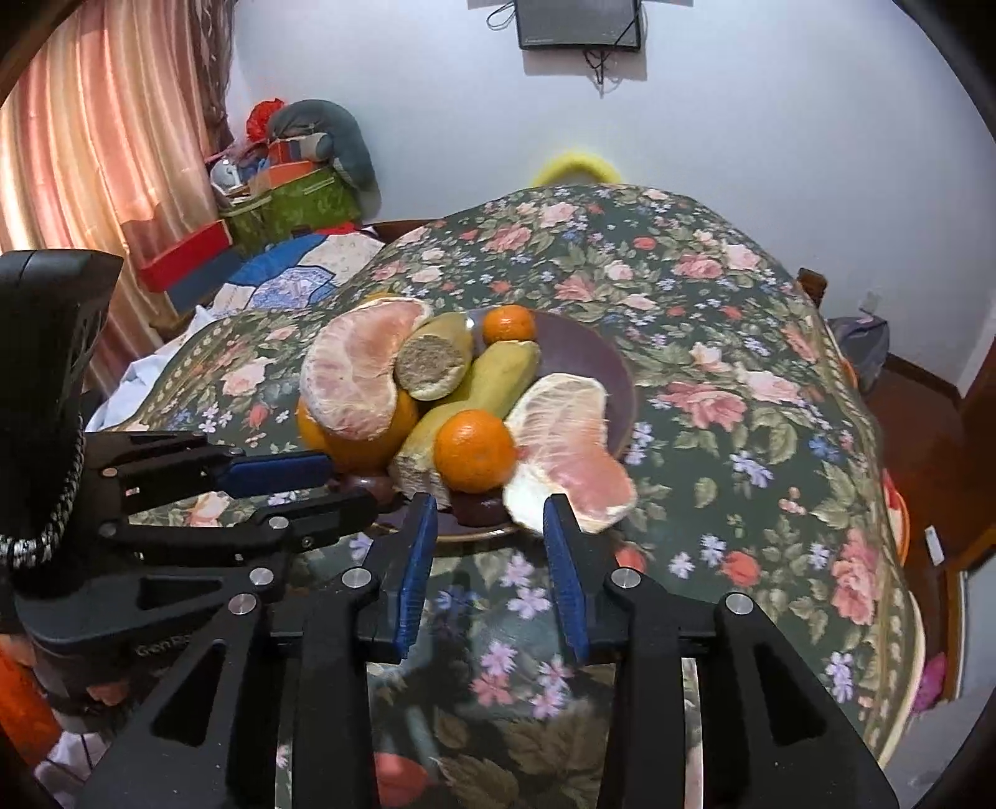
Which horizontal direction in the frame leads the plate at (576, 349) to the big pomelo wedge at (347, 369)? Left.
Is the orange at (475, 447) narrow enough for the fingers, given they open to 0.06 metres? Yes.
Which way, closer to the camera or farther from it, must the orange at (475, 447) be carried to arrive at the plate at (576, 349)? Farther.
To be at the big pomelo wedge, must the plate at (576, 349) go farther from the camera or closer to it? Closer.
